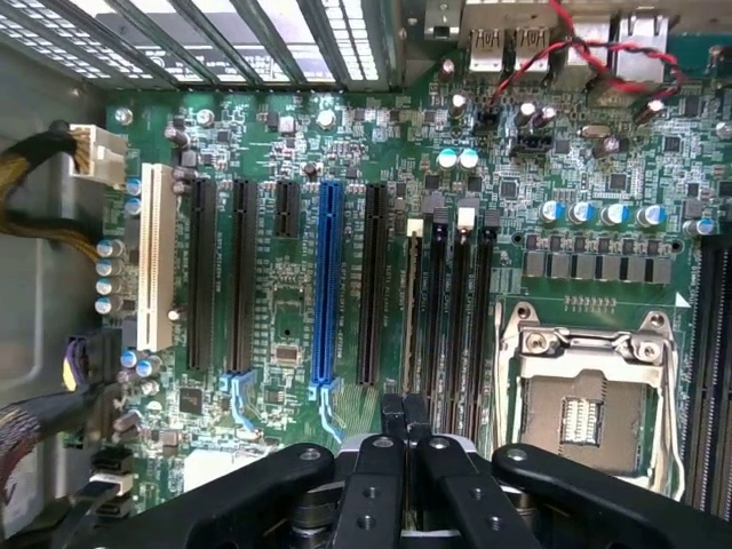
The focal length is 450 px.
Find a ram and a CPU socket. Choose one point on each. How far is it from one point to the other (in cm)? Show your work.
Ram: pixel (410, 310), depth ≈ 20.1 cm
CPU socket: pixel (583, 400), depth ≈ 19.6 cm
Difference across the image ≈ 8.5 cm
Depth difference = 20.1 - 19.6 = 0.5 cm
Total distance = sqrt(difference across the image^2 + depth difference^2) = sqrt(8.5^2 + 0.5^2) = 8.5 cm
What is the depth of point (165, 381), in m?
0.221
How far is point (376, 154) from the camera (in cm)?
20.4
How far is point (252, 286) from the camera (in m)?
0.211
